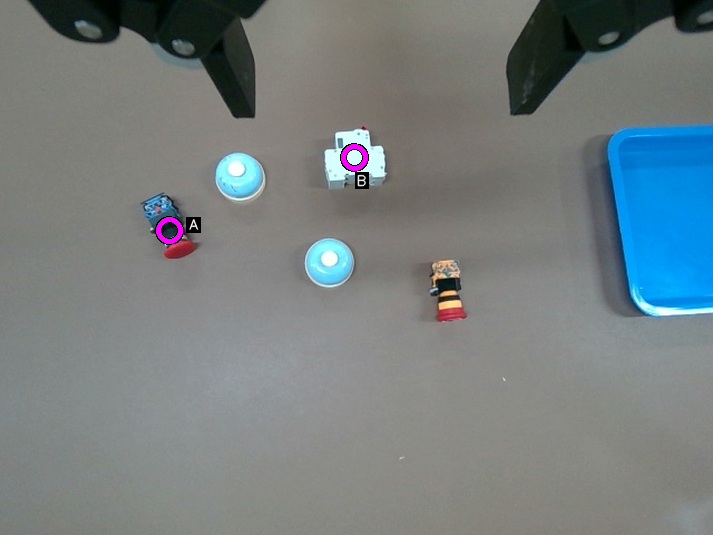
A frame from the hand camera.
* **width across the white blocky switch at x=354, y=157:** 7.9 centimeters.
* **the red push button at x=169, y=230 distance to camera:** 53.7 centimeters.
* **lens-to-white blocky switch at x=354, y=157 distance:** 56.1 centimeters.
